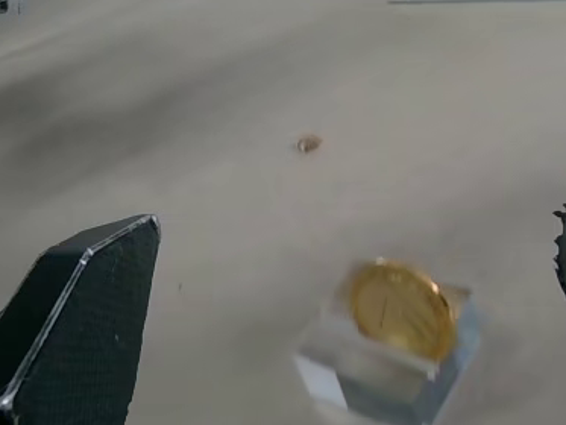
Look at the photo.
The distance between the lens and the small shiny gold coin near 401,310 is 0.13 m.
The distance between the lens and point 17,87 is 0.35 m.
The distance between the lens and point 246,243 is 0.20 m.
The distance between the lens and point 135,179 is 0.24 m.
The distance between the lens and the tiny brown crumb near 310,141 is 0.23 m.
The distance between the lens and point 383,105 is 0.23 m.
